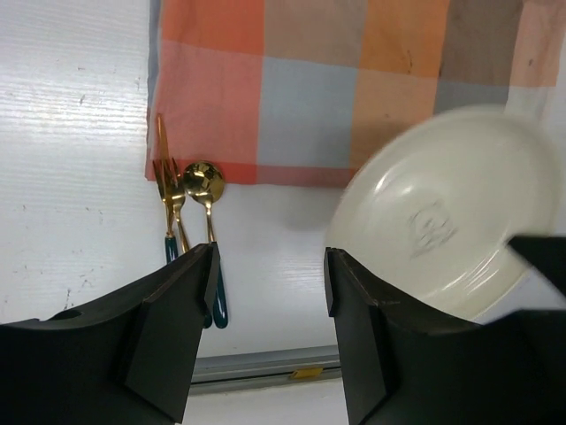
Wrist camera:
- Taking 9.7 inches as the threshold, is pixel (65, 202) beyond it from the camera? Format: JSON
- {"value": true}
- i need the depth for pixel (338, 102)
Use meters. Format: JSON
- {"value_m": 0.362}
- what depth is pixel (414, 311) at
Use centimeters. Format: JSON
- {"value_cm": 8.0}
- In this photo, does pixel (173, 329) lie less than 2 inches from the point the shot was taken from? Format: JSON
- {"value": false}
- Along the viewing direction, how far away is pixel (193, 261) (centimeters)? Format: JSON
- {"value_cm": 12.4}
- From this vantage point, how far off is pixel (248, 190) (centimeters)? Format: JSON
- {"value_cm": 36.5}
